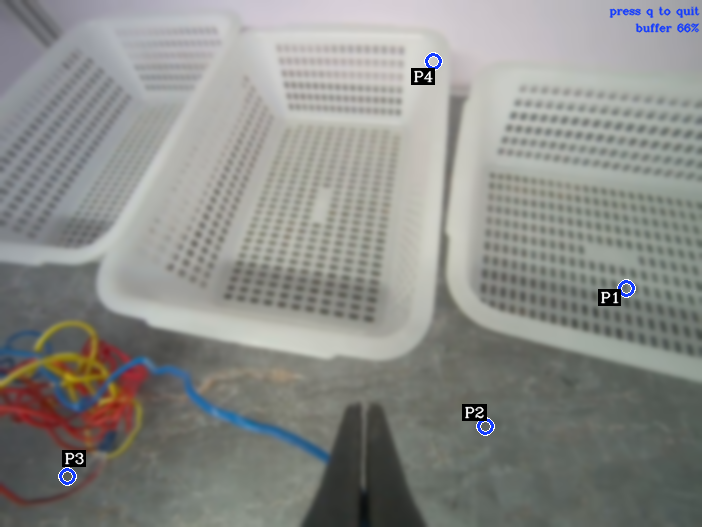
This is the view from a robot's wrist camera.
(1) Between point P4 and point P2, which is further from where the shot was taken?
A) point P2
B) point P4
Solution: B
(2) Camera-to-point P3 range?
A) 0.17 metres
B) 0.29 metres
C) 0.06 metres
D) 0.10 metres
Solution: B
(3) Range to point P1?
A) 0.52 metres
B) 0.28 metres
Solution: B
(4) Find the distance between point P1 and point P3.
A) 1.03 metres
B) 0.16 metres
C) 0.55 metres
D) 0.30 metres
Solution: C
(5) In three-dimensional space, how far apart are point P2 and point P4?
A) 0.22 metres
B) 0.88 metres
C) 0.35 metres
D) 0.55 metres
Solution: C
